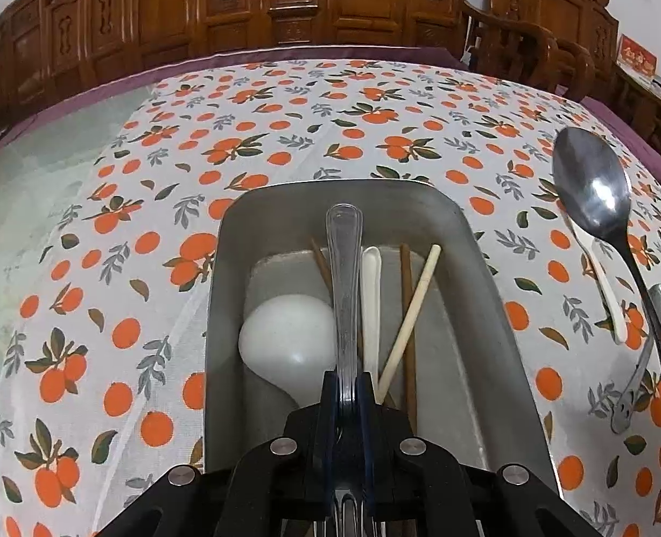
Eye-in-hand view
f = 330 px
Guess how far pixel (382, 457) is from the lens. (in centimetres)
7.3
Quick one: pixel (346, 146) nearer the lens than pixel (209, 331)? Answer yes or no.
No.
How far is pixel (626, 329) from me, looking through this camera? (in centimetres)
16.9
